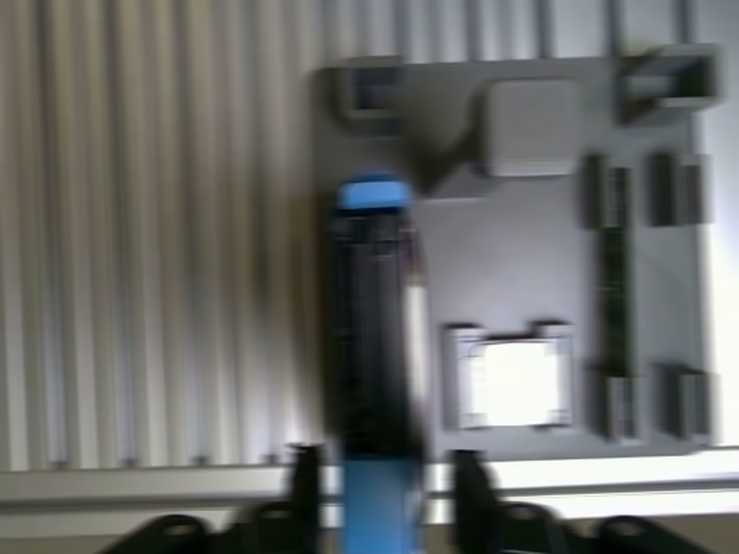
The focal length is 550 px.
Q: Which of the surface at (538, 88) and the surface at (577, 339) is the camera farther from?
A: surface at (577, 339)
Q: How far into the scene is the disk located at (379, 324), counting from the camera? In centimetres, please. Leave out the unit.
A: 14.7
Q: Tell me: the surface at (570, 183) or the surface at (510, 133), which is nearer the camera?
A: surface at (510, 133)
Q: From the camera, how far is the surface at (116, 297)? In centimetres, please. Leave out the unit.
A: 30.0
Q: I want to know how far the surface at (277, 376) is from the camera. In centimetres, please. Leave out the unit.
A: 30.3
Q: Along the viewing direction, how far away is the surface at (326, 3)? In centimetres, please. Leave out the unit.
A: 29.7
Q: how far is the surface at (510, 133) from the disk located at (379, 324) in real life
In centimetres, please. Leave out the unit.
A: 6.6
